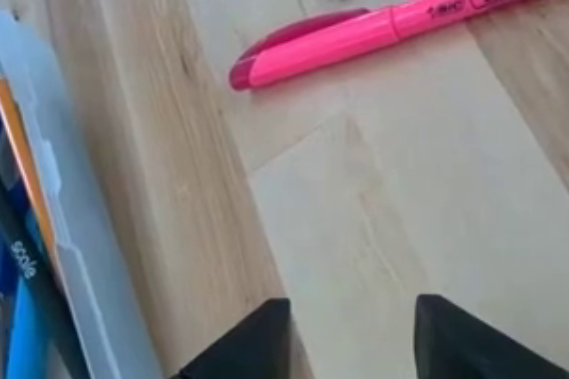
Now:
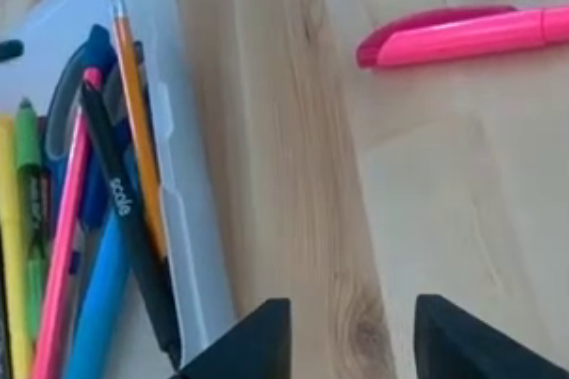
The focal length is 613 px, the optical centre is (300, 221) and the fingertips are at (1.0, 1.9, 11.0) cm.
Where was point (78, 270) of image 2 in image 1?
out of view
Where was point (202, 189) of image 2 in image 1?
[107, 239]
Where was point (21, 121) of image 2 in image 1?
out of view
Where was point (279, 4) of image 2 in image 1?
[154, 41]
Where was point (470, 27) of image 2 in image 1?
[329, 34]
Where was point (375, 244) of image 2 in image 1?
[278, 262]
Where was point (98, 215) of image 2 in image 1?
[10, 281]
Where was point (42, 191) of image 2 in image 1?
out of view
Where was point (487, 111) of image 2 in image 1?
[360, 113]
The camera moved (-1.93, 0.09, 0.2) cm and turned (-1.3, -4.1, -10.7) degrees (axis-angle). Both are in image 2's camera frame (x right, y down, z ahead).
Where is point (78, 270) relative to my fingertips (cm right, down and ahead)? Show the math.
Match in image 1: out of view, so can't triangulate
Depth by eye: about 25.9 cm
Right of the camera = (x - centre x) * depth / focal length = (78 - 300) * 25.9 / 613 = -9.4 cm
Down from the camera = (y - centre y) * depth / focal length = (270 - 221) * 25.9 / 613 = 2.1 cm
Offset = (right, down, depth) - fingertips = (-9.4, 2.1, 25.9) - (1.0, 1.9, 11.0) = (-10.4, 0.2, 14.9) cm
If I closed now, would that point be between the fingertips? no
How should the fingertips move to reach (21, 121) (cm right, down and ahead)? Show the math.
Match in image 1: out of view, so can't triangulate
Depth by eye: about 29.8 cm
Right of the camera = (x - centre x) * depth / focal length = (21 - 300) * 29.8 / 613 = -13.6 cm
Down from the camera = (y - centre y) * depth / focal length = (121 - 221) * 29.8 / 613 = -4.9 cm
Offset = (right, down, depth) - fingertips = (-13.6, -4.9, 29.8) - (1.0, 1.9, 11.0) = (-14.6, -6.8, 18.8) cm
If I closed now, would that point be between the fingertips? no
